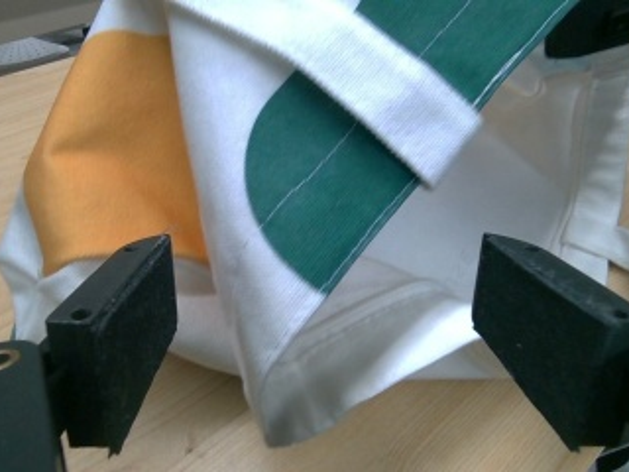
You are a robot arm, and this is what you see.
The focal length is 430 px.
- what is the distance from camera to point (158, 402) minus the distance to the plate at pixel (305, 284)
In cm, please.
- I can't tell, because I don't see any plate.
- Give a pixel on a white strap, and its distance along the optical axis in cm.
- (356, 79), 12.0 cm
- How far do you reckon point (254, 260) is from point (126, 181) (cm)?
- 7.2 cm
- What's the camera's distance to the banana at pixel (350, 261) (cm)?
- I'd need a view that shows the banana, and this one doesn't.
